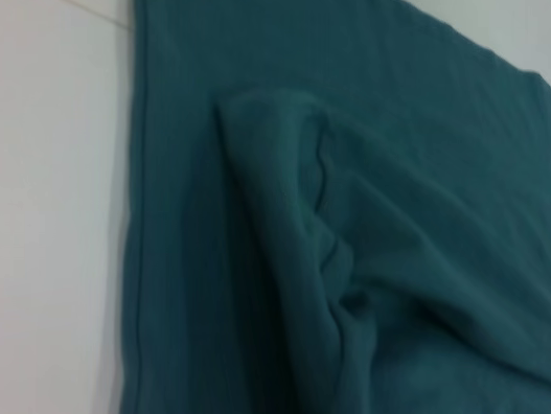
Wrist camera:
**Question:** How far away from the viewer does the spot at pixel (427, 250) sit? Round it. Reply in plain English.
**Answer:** That's 13in.

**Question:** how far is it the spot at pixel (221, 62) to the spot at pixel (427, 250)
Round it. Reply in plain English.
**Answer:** Straight line: 5in.

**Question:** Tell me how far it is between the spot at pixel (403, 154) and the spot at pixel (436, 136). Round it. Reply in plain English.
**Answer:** About 2in.

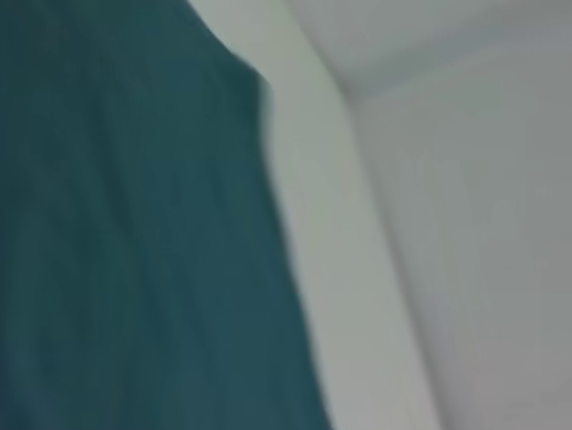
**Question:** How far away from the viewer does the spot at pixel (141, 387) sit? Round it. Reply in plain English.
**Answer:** That's 20in.

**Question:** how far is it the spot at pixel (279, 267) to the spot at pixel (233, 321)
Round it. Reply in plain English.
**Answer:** Straight line: 5in.

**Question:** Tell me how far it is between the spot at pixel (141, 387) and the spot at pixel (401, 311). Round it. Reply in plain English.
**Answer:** About 27in.

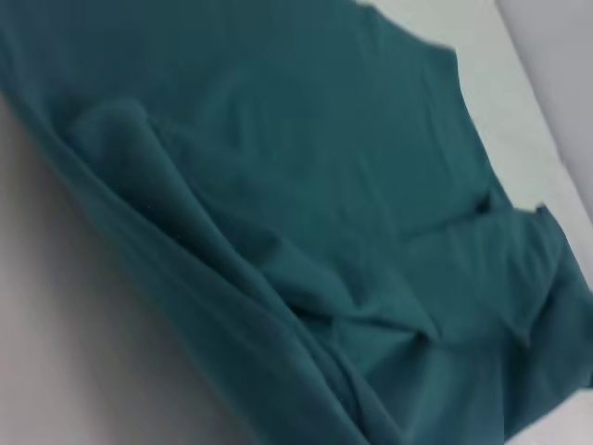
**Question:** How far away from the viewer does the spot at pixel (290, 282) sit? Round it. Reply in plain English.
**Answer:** That's 13in.

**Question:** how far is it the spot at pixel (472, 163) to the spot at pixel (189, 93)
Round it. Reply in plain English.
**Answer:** Straight line: 14in.

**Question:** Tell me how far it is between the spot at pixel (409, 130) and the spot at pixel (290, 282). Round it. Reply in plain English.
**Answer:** About 10in.

